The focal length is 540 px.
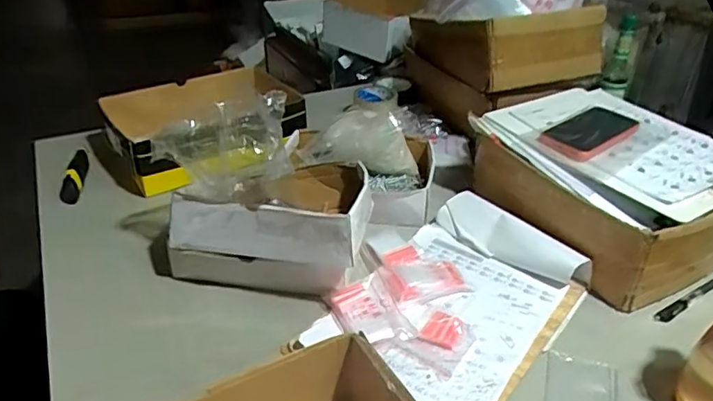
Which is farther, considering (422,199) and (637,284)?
(422,199)

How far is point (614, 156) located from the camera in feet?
2.315

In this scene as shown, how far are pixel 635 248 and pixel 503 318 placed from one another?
16.8 cm

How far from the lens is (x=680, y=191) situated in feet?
2.143

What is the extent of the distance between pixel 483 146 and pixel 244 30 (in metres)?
1.721

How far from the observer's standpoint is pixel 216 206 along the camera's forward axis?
0.616 meters

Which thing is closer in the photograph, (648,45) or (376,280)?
(376,280)

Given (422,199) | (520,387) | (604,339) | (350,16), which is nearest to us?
(520,387)

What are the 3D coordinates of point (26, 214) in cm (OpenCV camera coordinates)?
(-89.8, 3.8, 149.4)

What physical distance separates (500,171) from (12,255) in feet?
4.999

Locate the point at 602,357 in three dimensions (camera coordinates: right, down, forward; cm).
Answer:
(27.1, 17.3, 59.6)

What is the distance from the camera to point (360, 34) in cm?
124.4

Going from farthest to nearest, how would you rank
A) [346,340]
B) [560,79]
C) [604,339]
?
[560,79]
[604,339]
[346,340]

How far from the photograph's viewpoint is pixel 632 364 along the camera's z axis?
1.942 ft

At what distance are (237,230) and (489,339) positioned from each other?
30.7cm

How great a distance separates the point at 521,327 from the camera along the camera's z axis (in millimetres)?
622

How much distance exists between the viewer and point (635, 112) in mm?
827

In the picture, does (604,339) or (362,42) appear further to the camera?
(362,42)

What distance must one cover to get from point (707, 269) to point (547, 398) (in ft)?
1.057

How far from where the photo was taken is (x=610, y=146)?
0.716 meters

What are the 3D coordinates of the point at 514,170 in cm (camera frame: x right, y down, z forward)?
(21.3, -4.0, 73.2)

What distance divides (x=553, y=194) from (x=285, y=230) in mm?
344

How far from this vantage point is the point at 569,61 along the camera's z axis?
34.35 inches
